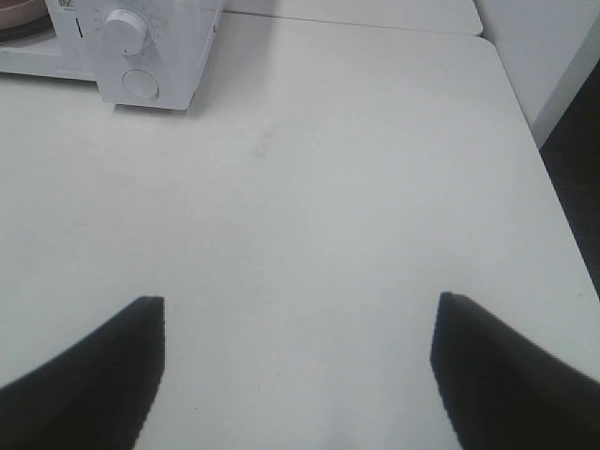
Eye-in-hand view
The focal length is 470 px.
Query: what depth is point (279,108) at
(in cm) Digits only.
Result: 55.7
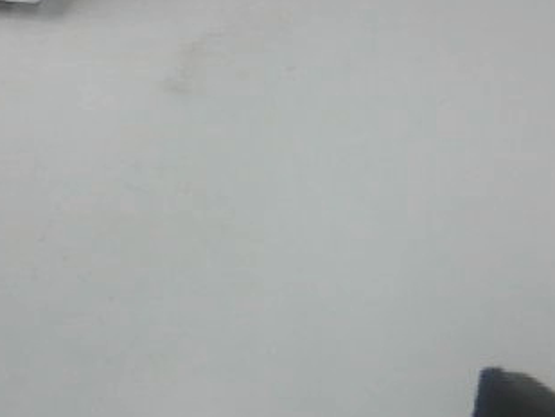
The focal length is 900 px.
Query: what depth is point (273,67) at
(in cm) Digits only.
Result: 51.8
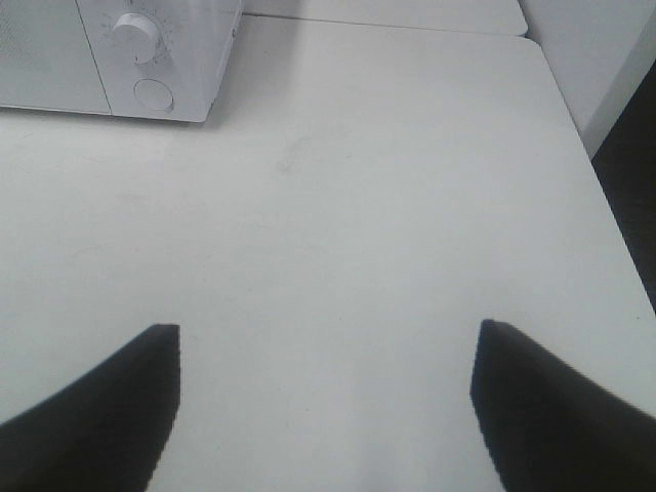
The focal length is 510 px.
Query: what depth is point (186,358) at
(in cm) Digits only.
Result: 37.4
